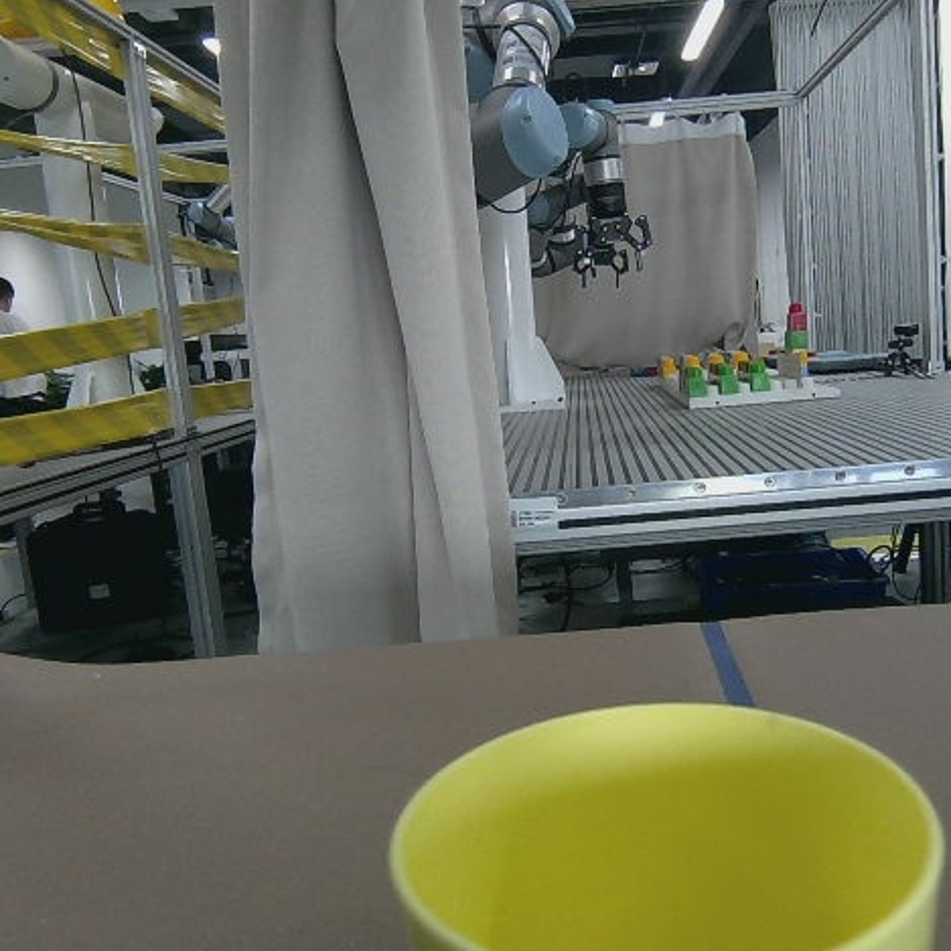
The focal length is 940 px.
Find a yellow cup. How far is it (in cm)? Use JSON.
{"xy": [653, 828], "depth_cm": 17.4}
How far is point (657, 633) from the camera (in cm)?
47.7
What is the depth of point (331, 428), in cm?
100.7
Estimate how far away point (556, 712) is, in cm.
39.5
